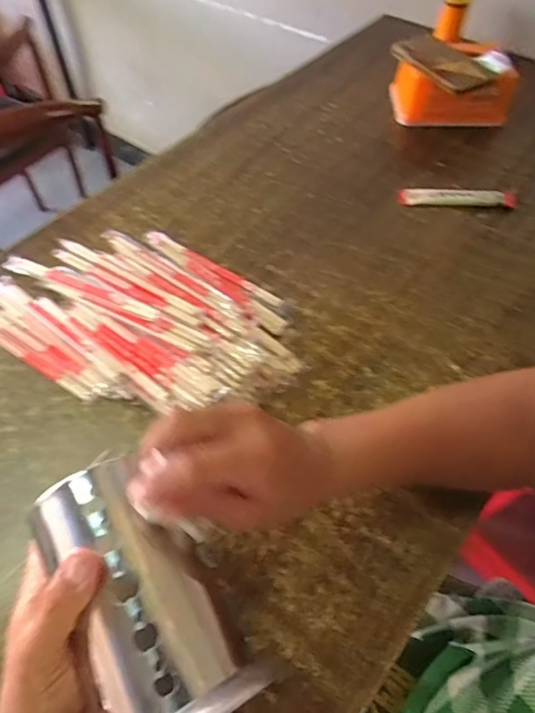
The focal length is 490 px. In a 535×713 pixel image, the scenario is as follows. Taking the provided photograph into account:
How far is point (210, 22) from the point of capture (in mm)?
1358

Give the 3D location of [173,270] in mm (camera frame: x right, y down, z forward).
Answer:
(-107, -98, 561)

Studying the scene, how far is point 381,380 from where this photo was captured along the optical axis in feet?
1.646

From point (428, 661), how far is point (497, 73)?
75.8 centimetres

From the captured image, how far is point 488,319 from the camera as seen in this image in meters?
0.549

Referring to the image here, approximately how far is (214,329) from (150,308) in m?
0.070

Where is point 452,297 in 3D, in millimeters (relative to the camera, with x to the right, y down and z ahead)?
(212, -68, 569)

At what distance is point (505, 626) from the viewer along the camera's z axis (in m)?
0.505

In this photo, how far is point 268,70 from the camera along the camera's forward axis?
143.2 cm

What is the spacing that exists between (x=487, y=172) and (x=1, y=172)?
1638 mm

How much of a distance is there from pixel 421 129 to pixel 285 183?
0.255 metres

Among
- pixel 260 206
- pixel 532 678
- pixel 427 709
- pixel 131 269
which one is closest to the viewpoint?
pixel 532 678

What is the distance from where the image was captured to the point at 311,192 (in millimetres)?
673

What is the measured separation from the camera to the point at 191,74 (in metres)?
1.508

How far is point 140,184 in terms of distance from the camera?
27.08 inches

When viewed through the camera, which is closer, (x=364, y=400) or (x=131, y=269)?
(x=364, y=400)

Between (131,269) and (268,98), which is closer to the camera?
(131,269)

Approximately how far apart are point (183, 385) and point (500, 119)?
0.640m

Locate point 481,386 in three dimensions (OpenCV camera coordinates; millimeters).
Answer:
(170, 24, 395)

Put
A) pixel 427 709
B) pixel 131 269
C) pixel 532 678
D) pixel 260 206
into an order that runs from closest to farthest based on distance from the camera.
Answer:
pixel 532 678 < pixel 427 709 < pixel 131 269 < pixel 260 206

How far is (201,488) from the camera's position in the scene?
1.021ft

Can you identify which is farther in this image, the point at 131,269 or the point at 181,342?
the point at 131,269

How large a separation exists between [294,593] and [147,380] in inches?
9.09
